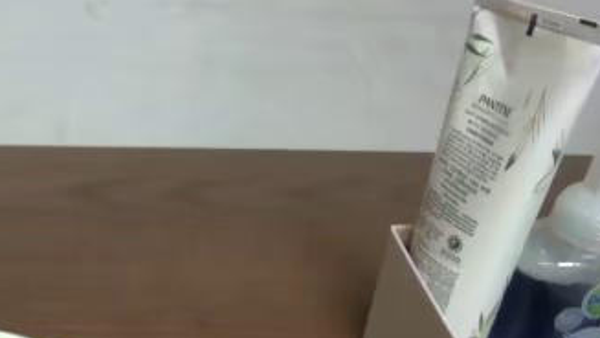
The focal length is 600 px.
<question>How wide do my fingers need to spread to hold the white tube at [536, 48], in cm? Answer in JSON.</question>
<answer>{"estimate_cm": 5.3}</answer>
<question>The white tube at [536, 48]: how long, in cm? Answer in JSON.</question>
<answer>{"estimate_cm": 13.0}</answer>
